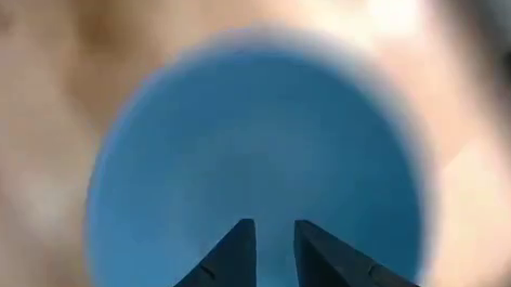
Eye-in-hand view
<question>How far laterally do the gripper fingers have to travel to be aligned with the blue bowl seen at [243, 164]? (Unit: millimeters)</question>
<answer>Best guess: 15 mm to the left.</answer>
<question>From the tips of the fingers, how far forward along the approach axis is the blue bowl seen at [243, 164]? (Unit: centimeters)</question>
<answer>Something like 9.6 cm.</answer>
